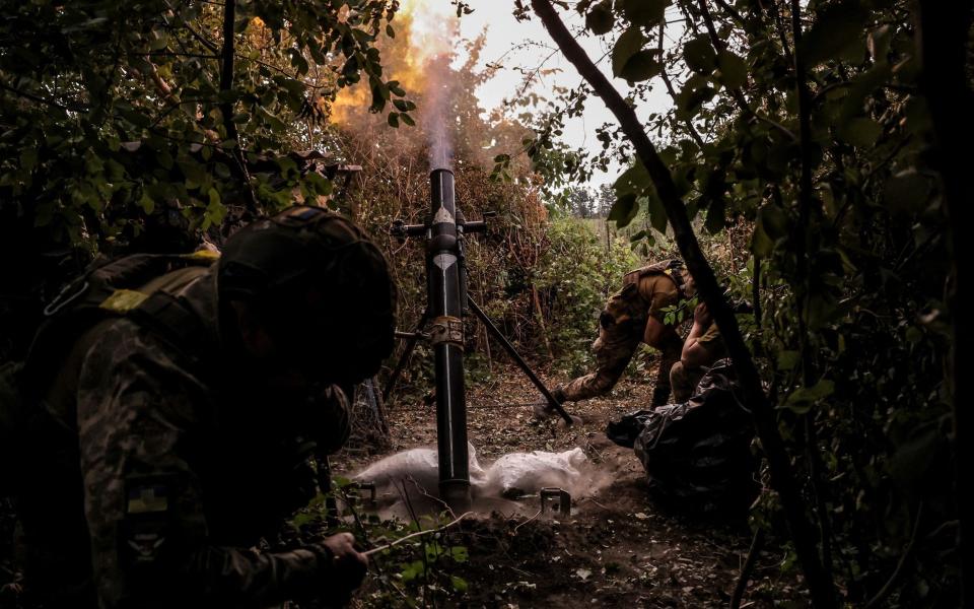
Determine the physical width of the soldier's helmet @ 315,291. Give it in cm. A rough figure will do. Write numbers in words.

Twenty-two centimetres

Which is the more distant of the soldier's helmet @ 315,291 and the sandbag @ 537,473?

The sandbag

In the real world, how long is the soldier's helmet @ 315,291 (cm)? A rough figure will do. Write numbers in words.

Thirty-one centimetres

